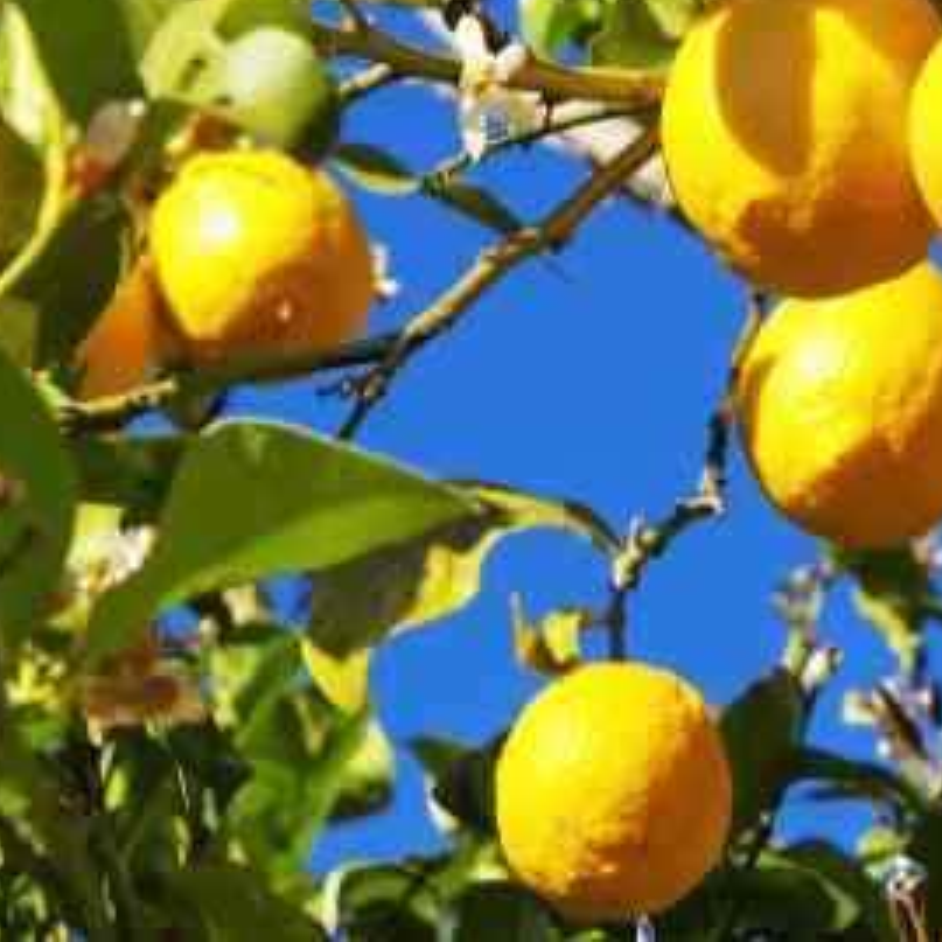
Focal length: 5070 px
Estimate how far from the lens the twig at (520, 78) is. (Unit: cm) about 114.9 centimeters
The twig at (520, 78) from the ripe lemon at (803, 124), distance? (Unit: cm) about 8.3 centimeters
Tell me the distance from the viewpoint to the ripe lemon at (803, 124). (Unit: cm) about 109.5 centimeters
